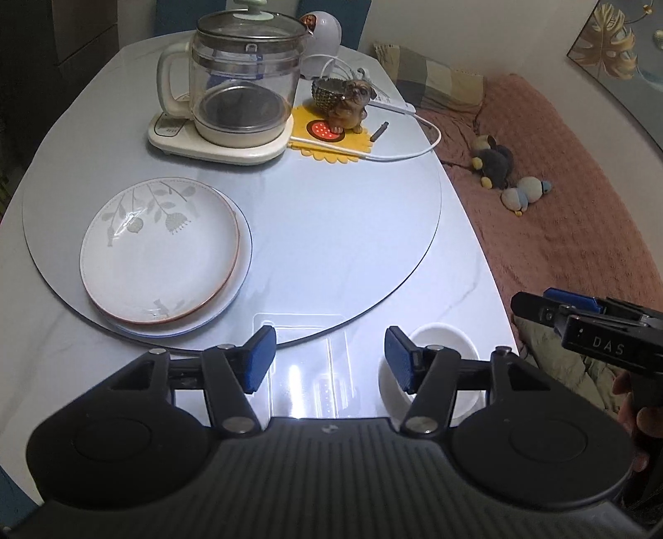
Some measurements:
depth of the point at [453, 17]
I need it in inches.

about 50.4 inches

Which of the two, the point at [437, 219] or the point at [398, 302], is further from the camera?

the point at [437, 219]

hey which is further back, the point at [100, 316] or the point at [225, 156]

the point at [225, 156]

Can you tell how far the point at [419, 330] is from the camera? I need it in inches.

about 14.1 inches

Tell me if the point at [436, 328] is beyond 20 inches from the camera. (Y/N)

N

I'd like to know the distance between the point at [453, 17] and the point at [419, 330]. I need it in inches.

about 72.5 inches

